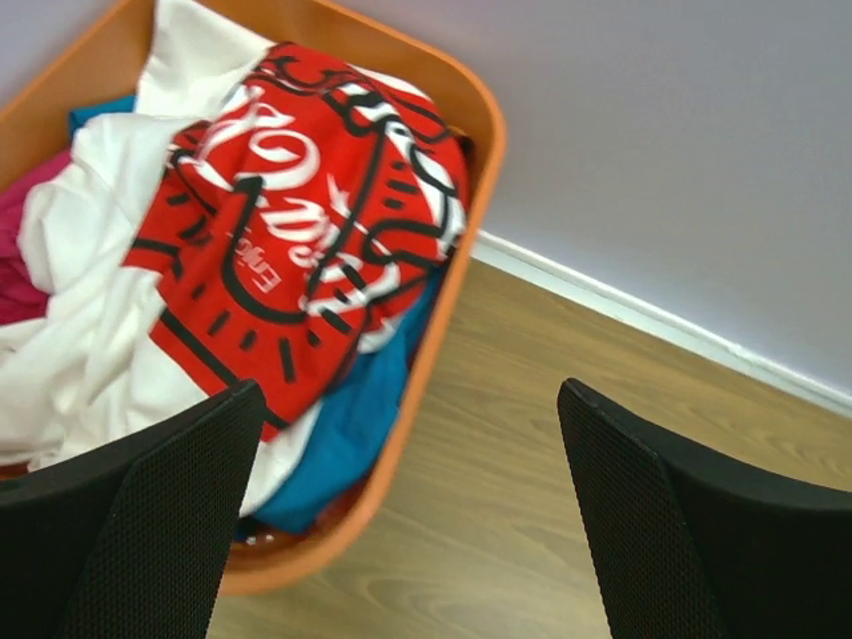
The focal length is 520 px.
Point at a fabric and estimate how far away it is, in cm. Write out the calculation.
Location: (356, 418)
Edge pixels: (287, 532), (439, 283)
Span in pixels = √((439 - 287)² + (532 - 283)²) = 292 px
Physical span ≈ 16.7 cm
Distance = focal length × physical span / span in pixels = 520 × 16.7 / 292 = 29.7 cm
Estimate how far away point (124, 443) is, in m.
0.10
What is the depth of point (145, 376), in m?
0.27
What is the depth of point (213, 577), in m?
0.12
